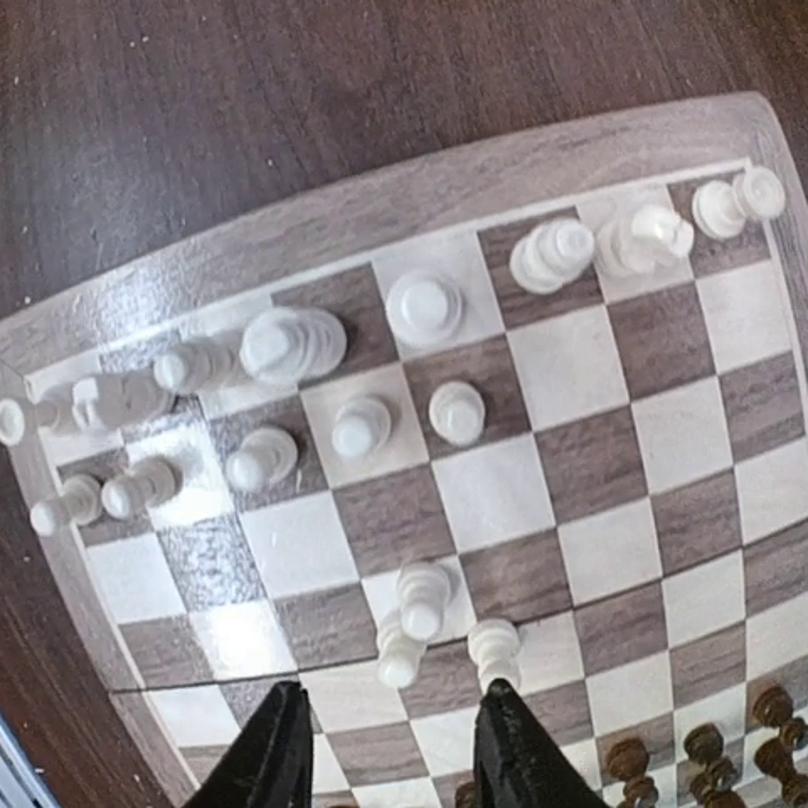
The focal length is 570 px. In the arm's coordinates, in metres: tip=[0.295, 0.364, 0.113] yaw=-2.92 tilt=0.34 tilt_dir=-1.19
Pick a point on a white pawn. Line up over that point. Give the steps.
White pawn: at (76, 504)
Spot straight below the gripper: (404, 570)
Gap right in the picture ≈ -0.101 m
Gap up in the picture ≈ 0.019 m
Picture right, in the arm's axes = (cos(yaw), sin(yaw)) = (cos(-2.92), sin(-2.92)) = (-0.976, -0.220)
Picture up, in the arm's axes = (-sin(yaw), cos(yaw)) = (0.220, -0.976)
Move = gap right * picture right + gap up * picture up = -0.101 * (-0.976, -0.220) + 0.019 * (0.220, -0.976) = (0.103, 0.004) m
New position = tip + move = (0.295, 0.364) + (0.103, 0.004) = (0.398, 0.368) m
Distance to move = sqrt(0.103^2 + 0.004^2) = 0.103 m
Already lined up (within 0.02 m)? 0.103 >= 0.02, so no
